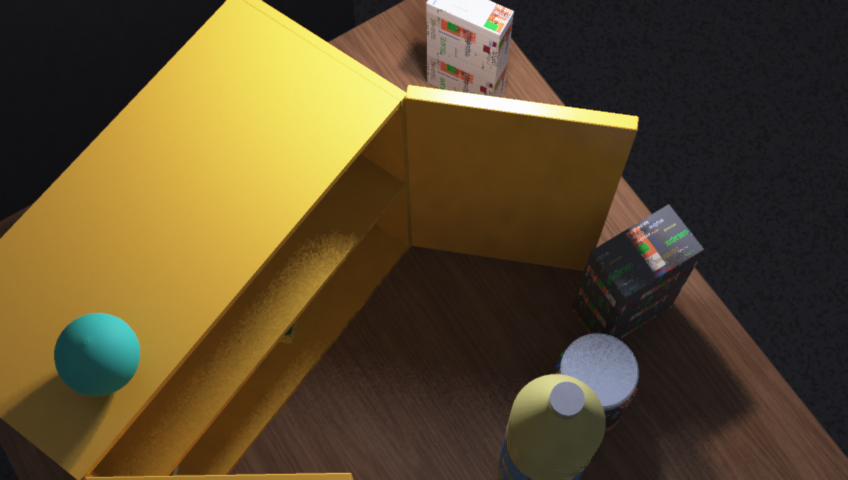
- Would the ball located at 97,354 make it through a 40 mm-wide passage?
A) Yes
B) No
- B
- how far away is the box located at 636,274 from the camera in this shot
A) 1153 mm
B) 643 mm
C) 2068 mm
D) 3708 mm
- A
- Guess how far the ball located at 97,354 is from the lens.
A) 873 mm
B) 1470 mm
- A
